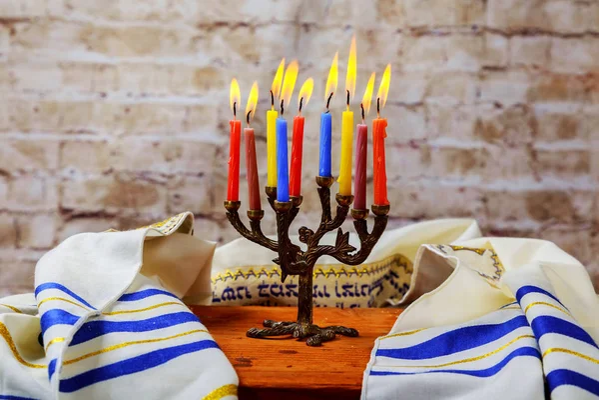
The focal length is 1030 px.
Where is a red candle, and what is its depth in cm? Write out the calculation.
Location: (299, 139)
Edge pixels: (293, 196), (307, 78)
Apparent size = sqrt((307 - 293)**2 + (196 - 78)**2) = 119 px
Physical size ~ 12.2 cm
Distance = focal length * physical size / apparent size = 1030 * 12.2 / 119 = 105.6 cm
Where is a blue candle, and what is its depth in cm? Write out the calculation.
Location: (282, 162)
Edge pixels: (281, 117), (283, 201)
Apparent size = sqrt((283 - 281)**2 + (201 - 117)**2) = 84 px
Physical size ~ 8.3 cm
Distance = focal length * physical size / apparent size = 1030 * 8.3 / 84 = 101.8 cm
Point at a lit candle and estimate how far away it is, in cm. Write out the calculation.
Location: (348, 127)
Edge pixels: (344, 195), (354, 37)
Apparent size = sqrt((354 - 344)**2 + (195 - 37)**2) = 158 px
Physical size ~ 15.8 cm
Distance = focal length * physical size / apparent size = 1030 * 15.8 / 158 = 103.0 cm
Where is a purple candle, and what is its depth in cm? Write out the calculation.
Location: (360, 167)
Edge pixels: (359, 209), (362, 124)
Apparent size = sqrt((362 - 359)**2 + (209 - 124)**2) = 85 px
Physical size ~ 8.5 cm
Distance = focal length * physical size / apparent size = 1030 * 8.5 / 85 = 103.0 cm
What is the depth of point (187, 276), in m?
1.24
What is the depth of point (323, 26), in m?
1.52
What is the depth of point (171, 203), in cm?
154.0
